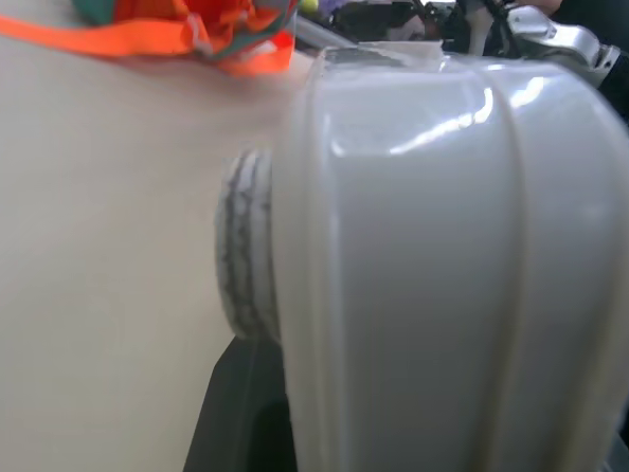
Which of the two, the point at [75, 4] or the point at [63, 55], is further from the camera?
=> point at [75, 4]
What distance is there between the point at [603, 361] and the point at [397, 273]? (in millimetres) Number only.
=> 26
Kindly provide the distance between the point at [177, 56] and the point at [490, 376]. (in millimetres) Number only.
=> 319
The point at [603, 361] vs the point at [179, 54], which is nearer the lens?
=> point at [603, 361]
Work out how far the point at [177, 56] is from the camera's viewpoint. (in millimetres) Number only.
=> 305
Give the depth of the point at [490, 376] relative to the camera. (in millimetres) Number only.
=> 49
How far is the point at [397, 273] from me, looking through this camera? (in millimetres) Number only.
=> 45
